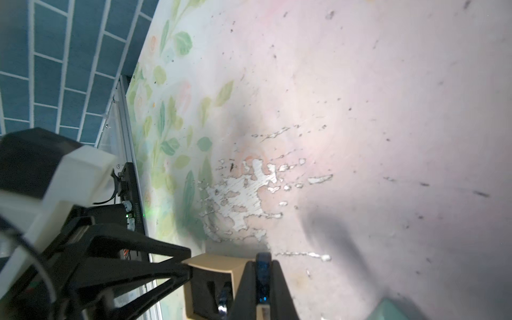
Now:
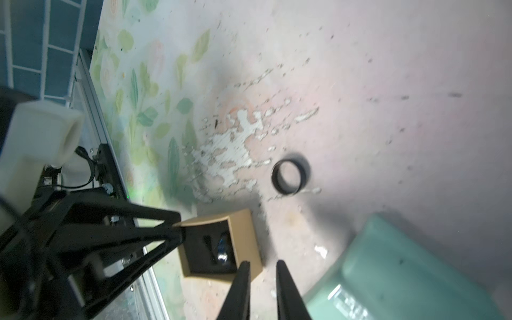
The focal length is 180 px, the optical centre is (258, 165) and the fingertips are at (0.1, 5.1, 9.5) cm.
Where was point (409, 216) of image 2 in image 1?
[427, 312]
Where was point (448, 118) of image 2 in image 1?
[473, 216]
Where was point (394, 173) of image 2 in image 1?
[411, 261]
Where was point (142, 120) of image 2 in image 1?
[165, 148]
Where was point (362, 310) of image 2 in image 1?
out of view
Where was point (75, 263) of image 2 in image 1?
[91, 298]
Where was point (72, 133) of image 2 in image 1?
[104, 178]
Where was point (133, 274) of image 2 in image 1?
[140, 309]
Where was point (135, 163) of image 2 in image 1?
[154, 186]
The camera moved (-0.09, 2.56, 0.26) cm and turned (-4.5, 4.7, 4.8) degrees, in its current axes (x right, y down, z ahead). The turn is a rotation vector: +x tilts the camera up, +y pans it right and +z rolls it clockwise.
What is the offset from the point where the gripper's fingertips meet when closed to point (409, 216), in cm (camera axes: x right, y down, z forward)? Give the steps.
In image 1: (427, 312)
Lens distortion: small, but non-square pixels can throw off triangulation
Depth by eye ≈ 8.9 cm
Right of the camera ≈ 7.5 cm
Down from the camera ≈ 2.3 cm
From the fingertips = (right, down, depth) - fingertips = (7.5, 2.3, 8.9) - (0.1, 5.1, 9.5) = (7.4, -2.8, -0.6) cm
Would closing now pinch that exact spot? no
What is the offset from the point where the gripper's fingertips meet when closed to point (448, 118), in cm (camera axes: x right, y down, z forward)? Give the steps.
In image 1: (473, 216)
Lens distortion: small, but non-square pixels can throw off triangulation
Depth by eye ≈ 7.9 cm
Right of the camera = (x - centre x) * depth / focal length = (448 - 258) * 7.9 / 180 = 8.3 cm
Down from the camera = (y - centre y) * depth / focal length = (118 - 165) * 7.9 / 180 = -2.1 cm
From the fingertips = (right, down, depth) - fingertips = (8.3, -2.1, 7.9) - (0.1, 5.1, 9.5) = (8.2, -7.2, -1.6) cm
Would closing now pinch that exact spot? no
